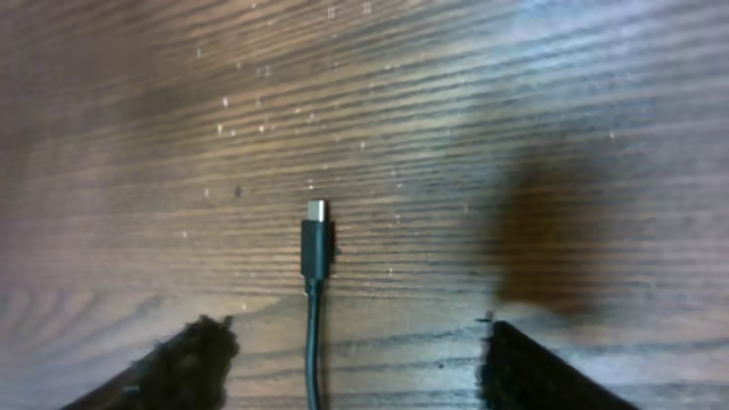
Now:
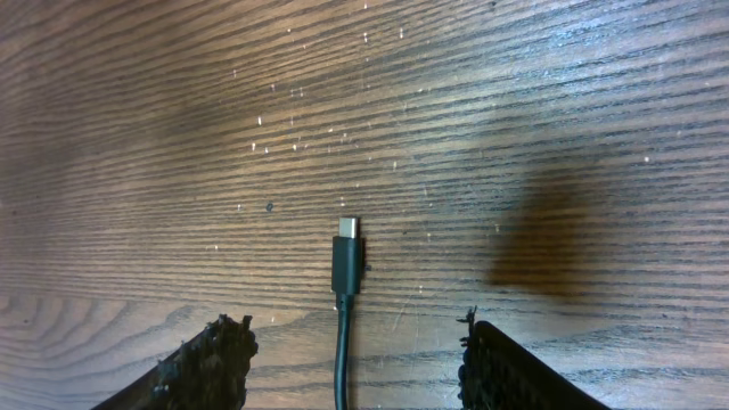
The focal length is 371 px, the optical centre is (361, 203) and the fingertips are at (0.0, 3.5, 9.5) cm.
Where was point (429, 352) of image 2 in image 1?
[401, 335]
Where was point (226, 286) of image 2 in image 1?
[196, 274]
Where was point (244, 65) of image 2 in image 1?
[208, 43]
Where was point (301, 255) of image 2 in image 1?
[270, 240]
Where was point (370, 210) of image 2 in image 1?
[339, 192]
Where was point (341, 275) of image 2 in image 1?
[309, 259]
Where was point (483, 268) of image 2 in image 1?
[453, 249]
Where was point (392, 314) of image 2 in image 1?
[363, 298]
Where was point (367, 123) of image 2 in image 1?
[334, 103]
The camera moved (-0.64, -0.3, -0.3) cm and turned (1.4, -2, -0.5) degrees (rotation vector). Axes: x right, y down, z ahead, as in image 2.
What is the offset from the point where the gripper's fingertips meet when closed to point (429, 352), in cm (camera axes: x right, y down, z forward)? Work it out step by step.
Match in image 1: (401, 335)
Lens distortion: small
Corrected for the turn = (401, 335) rotated by (-1.4, 2, 0.5) degrees = (413, 346)
Disparity in x = 413 - 429 = -16 px
Pixels from centre = 413 - 361 = 52 px
Depth = (focal length × move right - pixels from centre × move ahead) / disparity = (371 × (-0.64) - 52 × (-0.3)) / (-16) = (-237.44 - (-15.6)) / (-16) = -221.84 / (-16) = 13.9 cm
Right of the camera = (x - centre x) × depth / focal length = (429 - 361) × 13.9 / 371 = 2.5 cm
Down from the camera = (y - centre y) × depth / focal length = (352 - 203) × 13.9 / 371 = 5.6 cm
Offset = (right, down, depth) - fingertips = (2.5, 5.6, 13.9) - (0.0, 3.5, 9.5) = (2.5, 2.1, 4.4) cm
Between the fingers? no
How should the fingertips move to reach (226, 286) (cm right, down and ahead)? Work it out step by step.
Match in image 1: (196, 274)
Lens distortion: small
Corrected for the turn = (196, 274) rotated by (-1.4, 2, 0.5) degrees = (210, 281)
Disparity in x = 210 - 226 = -16 px
Pixels from centre = 210 - 361 = -151 px
Depth = (focal length × move right - pixels from centre × move ahead) / disparity = (371 × (-0.64) - (-151) × (-0.3)) / (-16) = (-237.44 - 45.3) / (-16) = -282.74 / (-16) = 17.7 cm
Right of the camera = (x - centre x) × depth / focal length = (226 - 361) × 17.7 / 371 = -6.4 cm
Down from the camera = (y - centre y) × depth / focal length = (286 - 203) × 17.7 / 371 = 4.0 cm
Offset = (right, down, depth) - fingertips = (-6.4, 4.0, 17.7) - (0.0, 3.5, 9.5) = (-6.4, 0.5, 8.2) cm
Between the fingers? no
